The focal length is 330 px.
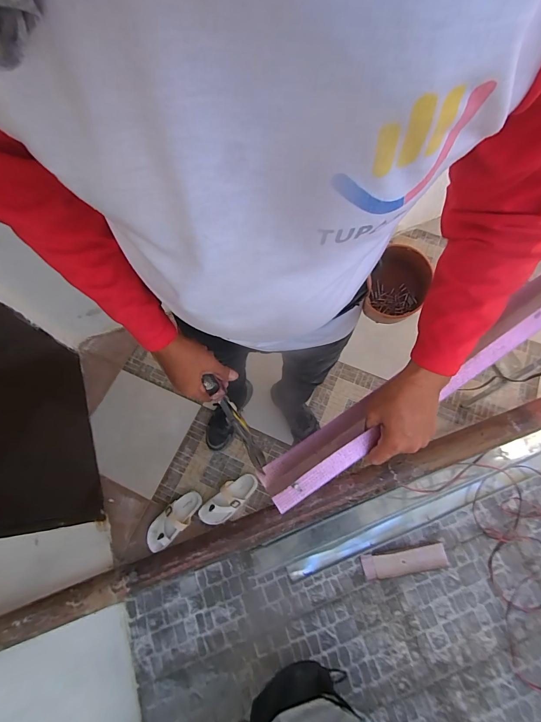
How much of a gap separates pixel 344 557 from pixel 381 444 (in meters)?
0.978

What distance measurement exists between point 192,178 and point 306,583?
1.303 m

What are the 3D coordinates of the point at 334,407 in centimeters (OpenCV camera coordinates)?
(26.7, 19.4, 137.1)

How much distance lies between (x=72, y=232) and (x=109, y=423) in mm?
1213

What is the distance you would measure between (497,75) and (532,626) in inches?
61.43

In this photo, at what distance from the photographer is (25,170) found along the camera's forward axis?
0.980 ft

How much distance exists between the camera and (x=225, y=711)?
3.278ft

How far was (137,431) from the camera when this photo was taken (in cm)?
136.2

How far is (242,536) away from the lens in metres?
0.510

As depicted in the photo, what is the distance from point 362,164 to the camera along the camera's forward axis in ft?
0.589

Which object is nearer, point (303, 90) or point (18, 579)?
point (303, 90)

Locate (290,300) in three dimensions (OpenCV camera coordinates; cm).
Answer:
(1.9, -5.6, 31.2)

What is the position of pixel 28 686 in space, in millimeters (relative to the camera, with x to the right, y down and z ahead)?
(-522, 702, 697)

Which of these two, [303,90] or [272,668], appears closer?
[303,90]

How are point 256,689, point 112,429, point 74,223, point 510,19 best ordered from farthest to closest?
point 112,429 > point 256,689 > point 74,223 > point 510,19

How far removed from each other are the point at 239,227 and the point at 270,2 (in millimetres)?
114

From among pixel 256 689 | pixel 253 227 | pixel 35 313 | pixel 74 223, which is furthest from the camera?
pixel 35 313

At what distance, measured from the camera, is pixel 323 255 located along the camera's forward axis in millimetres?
253

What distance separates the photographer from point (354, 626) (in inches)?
42.75

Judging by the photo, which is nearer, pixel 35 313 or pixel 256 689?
pixel 256 689

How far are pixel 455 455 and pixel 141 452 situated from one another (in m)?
1.156

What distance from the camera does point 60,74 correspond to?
0.526 ft

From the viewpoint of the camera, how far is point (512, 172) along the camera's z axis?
245mm
